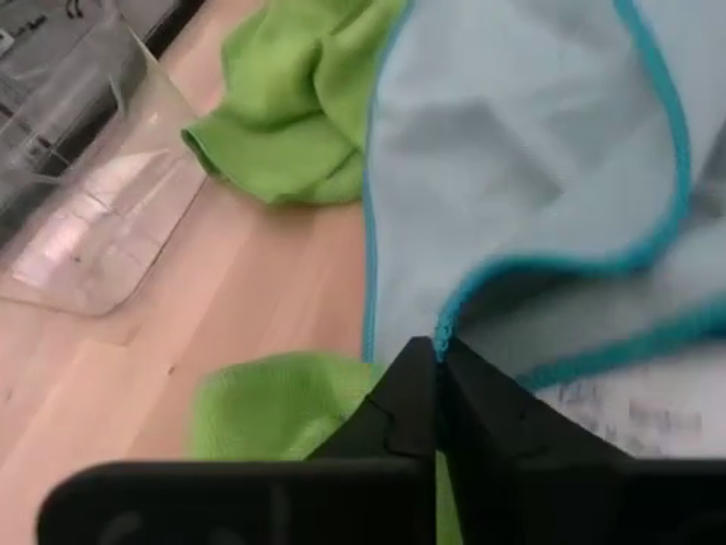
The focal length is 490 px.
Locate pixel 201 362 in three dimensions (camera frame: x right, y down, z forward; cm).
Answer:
(-8.0, 4.5, 24.8)

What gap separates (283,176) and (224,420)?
15.3 cm

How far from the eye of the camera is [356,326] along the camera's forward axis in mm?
214

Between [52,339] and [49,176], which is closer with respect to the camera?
[49,176]

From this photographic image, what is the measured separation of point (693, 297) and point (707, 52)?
9.0 cm

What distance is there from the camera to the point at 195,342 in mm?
259

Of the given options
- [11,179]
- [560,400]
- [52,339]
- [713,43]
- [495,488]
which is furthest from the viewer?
[52,339]

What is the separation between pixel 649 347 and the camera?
128 mm

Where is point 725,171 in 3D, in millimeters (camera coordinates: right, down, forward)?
(117, -32, 150)

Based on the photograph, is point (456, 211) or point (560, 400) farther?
point (456, 211)

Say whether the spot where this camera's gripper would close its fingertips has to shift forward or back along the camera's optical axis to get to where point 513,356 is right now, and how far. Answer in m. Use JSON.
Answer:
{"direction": "forward", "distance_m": 0.029}

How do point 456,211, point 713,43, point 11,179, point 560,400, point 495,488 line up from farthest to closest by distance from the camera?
point 11,179, point 456,211, point 713,43, point 560,400, point 495,488

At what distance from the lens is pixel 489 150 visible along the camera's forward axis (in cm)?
21.6

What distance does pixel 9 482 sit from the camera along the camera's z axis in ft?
0.877

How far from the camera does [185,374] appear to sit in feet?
0.815

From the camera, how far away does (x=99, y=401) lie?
0.885 feet

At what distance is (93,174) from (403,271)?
0.625 ft

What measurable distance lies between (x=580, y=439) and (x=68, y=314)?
35.7 cm

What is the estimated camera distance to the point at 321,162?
0.280 metres

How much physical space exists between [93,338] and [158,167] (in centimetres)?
11.3

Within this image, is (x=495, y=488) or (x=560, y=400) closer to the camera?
(x=495, y=488)

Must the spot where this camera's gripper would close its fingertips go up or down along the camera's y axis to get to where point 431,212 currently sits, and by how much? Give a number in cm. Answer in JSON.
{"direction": "up", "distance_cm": 4.6}

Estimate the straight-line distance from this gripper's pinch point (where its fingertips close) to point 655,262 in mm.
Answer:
70

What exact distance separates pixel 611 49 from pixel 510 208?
82 millimetres

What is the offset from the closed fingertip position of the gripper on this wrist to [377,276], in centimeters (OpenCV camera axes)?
(-1.0, -1.8, 10.7)

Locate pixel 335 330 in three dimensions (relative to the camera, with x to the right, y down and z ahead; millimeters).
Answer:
(-12, 26, 218)

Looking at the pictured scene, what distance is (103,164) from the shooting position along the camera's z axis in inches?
11.30
